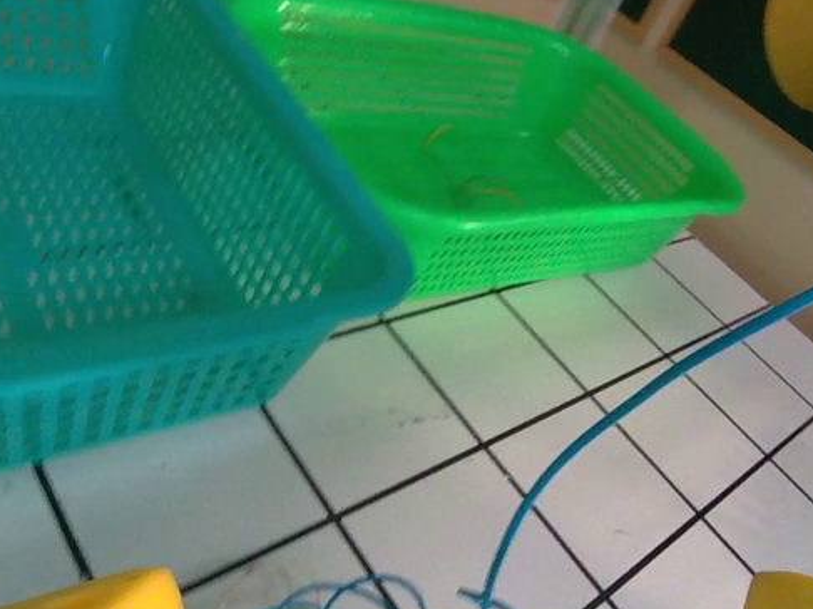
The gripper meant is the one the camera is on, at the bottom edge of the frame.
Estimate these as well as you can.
(1) Could you estimate how far the teal basket at (148, 238) is from the fingertips of the gripper? Round it. Answer in a sentence.
Solution: The fingertips are 14 inches from the teal basket at (148, 238).
